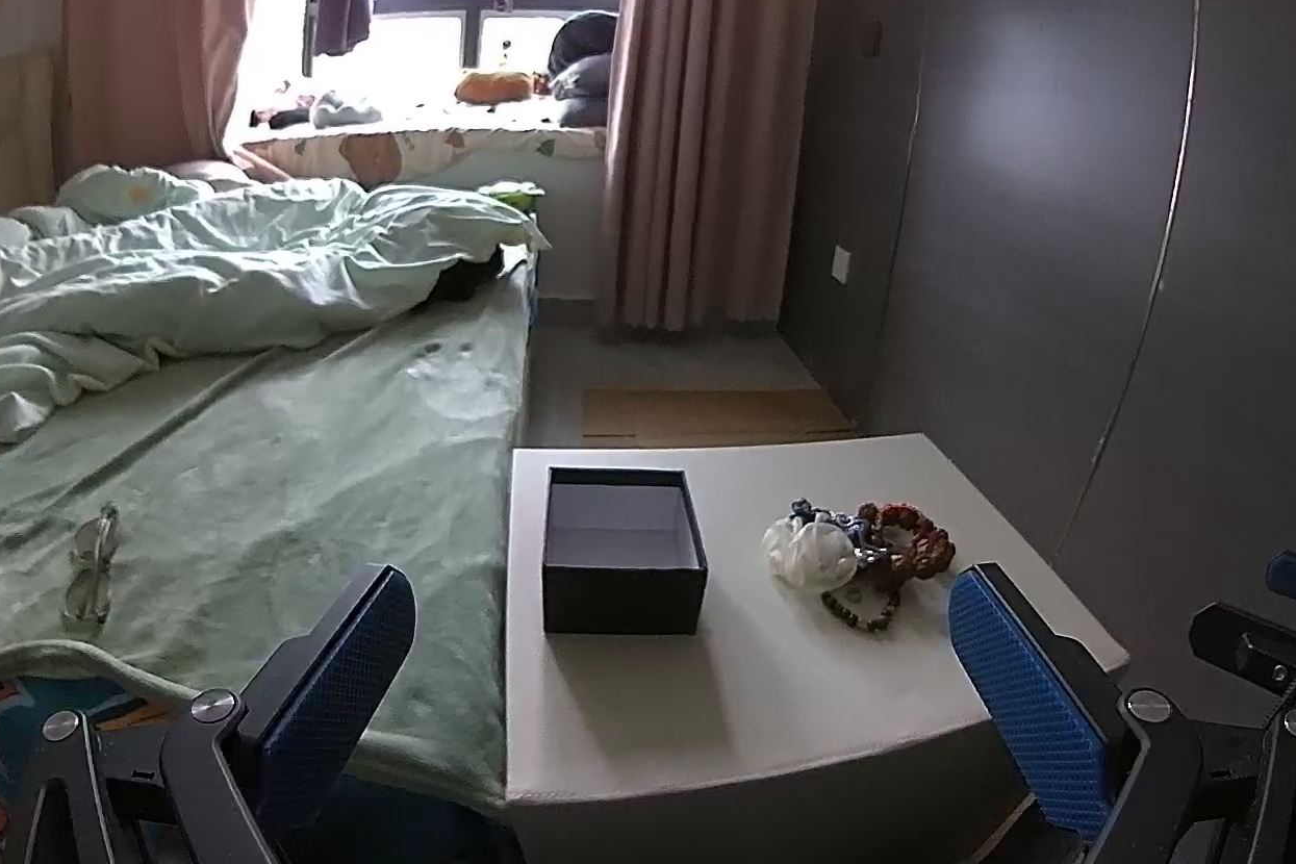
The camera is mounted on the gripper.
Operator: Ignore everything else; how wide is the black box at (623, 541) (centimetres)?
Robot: ~10.3 centimetres.
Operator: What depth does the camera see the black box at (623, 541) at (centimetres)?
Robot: ~41.1 centimetres.
